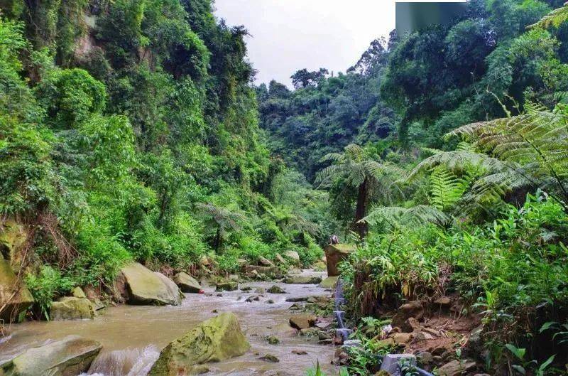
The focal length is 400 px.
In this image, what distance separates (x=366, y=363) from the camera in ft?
11.6

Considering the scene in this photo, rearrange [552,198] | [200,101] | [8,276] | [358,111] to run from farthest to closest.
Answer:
[358,111] → [200,101] → [8,276] → [552,198]

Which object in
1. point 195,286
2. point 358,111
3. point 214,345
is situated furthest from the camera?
point 358,111

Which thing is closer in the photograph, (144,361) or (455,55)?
(144,361)

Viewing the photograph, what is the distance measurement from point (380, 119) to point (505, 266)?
35695 millimetres

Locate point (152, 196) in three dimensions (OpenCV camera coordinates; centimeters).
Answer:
(-423, 27, 1269)

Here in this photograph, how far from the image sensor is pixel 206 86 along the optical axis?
23.7 metres

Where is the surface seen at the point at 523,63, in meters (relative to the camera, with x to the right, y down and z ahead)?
(7.67, -3.97, 12.64)

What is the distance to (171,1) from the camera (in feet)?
67.5

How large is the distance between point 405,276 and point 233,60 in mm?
23484

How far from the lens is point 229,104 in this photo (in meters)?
25.6

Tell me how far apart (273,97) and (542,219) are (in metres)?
51.1

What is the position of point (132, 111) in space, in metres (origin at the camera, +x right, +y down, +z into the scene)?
(-6.75, -3.42, 17.61)

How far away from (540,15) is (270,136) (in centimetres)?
3546

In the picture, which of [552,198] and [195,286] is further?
[195,286]

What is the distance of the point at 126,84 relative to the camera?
17359 millimetres

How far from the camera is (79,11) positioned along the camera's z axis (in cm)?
1620

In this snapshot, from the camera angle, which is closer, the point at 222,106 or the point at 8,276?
the point at 8,276

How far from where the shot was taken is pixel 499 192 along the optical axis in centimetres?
501

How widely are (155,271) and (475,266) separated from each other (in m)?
9.78

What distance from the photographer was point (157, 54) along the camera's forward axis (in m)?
20.4

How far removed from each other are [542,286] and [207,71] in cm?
2355

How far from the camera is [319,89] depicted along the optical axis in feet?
175
